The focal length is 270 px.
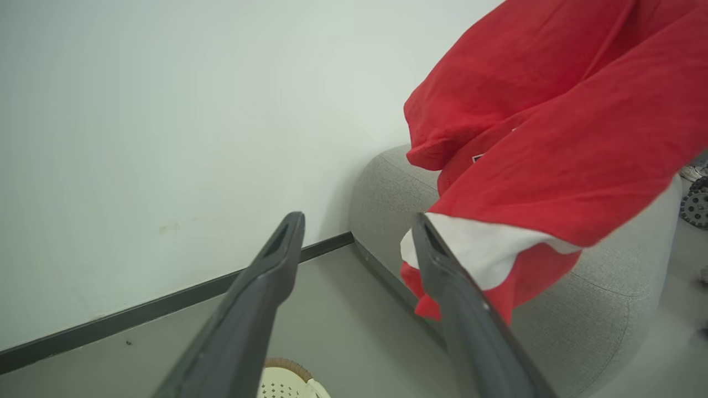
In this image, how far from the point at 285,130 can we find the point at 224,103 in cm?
11.8

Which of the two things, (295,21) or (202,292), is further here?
(202,292)

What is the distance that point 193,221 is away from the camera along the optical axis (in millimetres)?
503

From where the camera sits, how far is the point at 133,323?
1.704ft

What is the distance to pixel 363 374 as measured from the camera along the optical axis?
1.706ft

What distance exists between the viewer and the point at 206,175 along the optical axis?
1.563ft

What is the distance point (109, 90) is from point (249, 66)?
19.5 cm

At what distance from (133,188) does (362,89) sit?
18.12 inches

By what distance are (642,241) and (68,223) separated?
2.913 ft

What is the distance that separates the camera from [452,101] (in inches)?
7.67

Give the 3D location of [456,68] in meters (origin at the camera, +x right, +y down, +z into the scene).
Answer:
(0.072, -0.102, 0.188)

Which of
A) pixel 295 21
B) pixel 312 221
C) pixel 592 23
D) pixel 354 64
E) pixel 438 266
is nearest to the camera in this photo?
pixel 438 266

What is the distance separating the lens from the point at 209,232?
1.754ft

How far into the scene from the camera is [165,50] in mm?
358

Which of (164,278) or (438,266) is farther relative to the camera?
(164,278)

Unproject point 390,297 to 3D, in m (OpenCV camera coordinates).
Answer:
(0.091, 0.216, 0.677)

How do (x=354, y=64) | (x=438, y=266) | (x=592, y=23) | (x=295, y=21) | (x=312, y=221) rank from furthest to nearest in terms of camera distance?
(x=312, y=221) → (x=354, y=64) → (x=295, y=21) → (x=592, y=23) → (x=438, y=266)

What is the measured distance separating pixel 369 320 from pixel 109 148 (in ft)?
1.878

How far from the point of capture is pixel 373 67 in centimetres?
56.3

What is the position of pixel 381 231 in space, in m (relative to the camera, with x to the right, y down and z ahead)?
(0.058, 0.044, 0.587)

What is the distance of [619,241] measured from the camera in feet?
1.272

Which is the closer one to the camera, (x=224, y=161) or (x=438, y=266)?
(x=438, y=266)

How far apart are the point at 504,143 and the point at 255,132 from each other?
444mm
